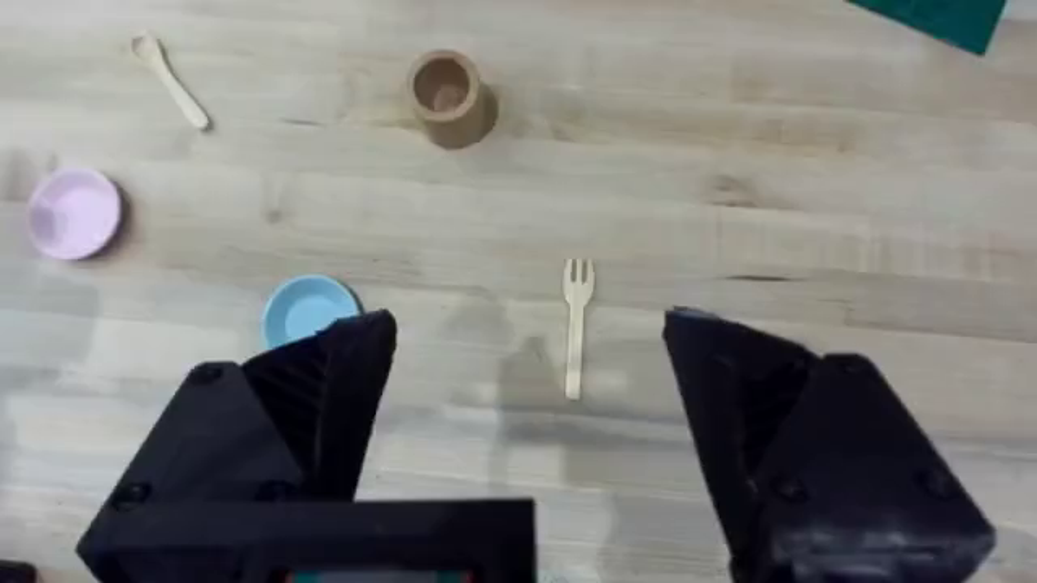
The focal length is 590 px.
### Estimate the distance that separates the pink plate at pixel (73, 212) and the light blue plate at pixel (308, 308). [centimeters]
22.1 centimeters.

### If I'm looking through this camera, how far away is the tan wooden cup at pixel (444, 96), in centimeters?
48.6 centimeters.

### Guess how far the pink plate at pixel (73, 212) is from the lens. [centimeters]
50.1 centimeters.

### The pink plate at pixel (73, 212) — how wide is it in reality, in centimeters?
8.3 centimeters.

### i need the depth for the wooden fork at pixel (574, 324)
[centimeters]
47.8 centimeters.

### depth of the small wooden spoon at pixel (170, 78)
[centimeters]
51.9 centimeters.

